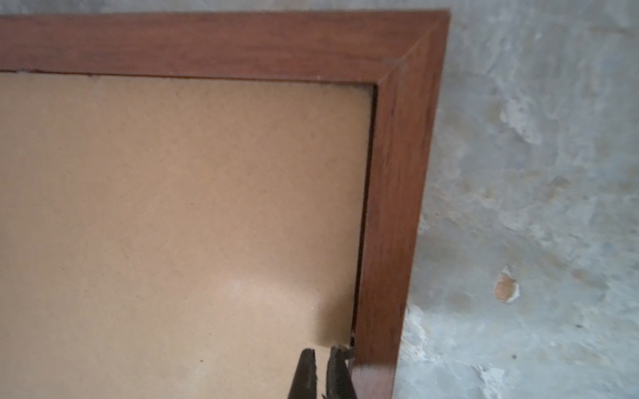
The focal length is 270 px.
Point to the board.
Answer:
(162,222)

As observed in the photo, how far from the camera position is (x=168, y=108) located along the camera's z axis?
9.5 centimetres

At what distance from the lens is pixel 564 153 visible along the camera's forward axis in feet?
0.256

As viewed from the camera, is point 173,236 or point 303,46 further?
point 173,236

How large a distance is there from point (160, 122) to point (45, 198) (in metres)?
0.072

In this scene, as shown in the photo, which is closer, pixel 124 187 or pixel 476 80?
pixel 476 80

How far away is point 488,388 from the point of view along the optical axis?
0.101 metres

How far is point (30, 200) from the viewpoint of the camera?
0.123 m

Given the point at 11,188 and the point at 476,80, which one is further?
the point at 11,188

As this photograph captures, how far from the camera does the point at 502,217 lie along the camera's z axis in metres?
0.086

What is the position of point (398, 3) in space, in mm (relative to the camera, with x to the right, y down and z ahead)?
(23, -53, 79)

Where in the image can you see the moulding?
(397, 201)

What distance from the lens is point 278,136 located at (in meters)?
0.089

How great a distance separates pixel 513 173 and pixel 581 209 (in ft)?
0.074

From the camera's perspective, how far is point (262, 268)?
0.344ft

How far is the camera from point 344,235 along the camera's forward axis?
9.4cm

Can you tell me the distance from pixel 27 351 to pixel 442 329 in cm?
22.6

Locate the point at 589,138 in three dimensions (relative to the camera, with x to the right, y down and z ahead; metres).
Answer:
(0.077, -0.016, 0.076)

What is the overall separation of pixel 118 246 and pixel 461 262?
0.138 m
